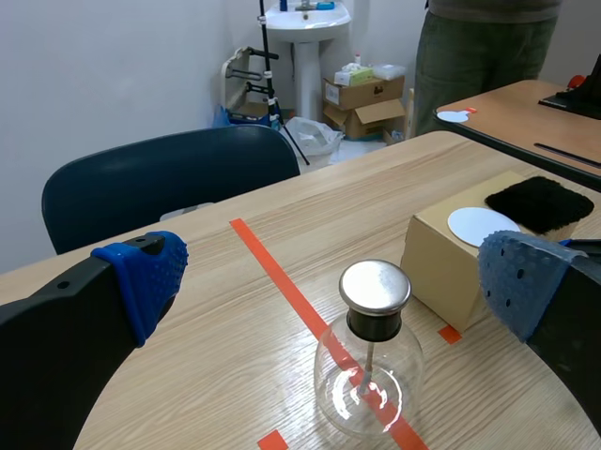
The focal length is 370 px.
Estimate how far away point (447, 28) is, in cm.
107.7
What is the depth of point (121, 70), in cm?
127.2
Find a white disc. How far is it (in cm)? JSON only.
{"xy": [470, 224], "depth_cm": 36.9}
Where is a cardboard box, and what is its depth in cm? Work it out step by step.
Pixel: (377, 91)
Opposite edges: (323, 94), (402, 93)
Span in pixels = √((402 - 323)² + (94 - 93)²) = 79 px
Real span ≈ 49.4 cm
Distance = focal length × real span / span in pixels = 370 × 49.4 / 79 = 231.4 cm
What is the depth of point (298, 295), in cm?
44.4
